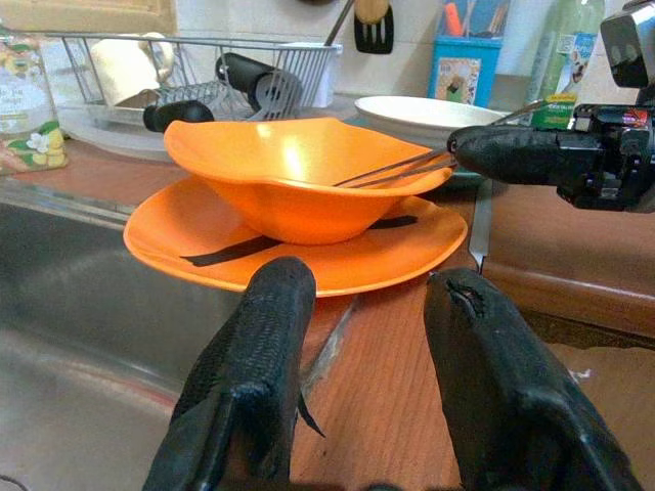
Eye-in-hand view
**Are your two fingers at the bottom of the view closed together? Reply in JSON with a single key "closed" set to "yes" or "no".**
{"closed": "no"}

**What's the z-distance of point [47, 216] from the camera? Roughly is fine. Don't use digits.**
Thirty-three centimetres

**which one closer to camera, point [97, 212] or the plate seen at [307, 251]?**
The plate seen at [307, 251]

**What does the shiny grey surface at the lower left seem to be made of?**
Metal, likely stainless steel

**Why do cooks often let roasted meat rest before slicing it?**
Resting helps the meat hold on to more of its juices when it is cut.

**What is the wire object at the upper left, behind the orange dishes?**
A dish rack

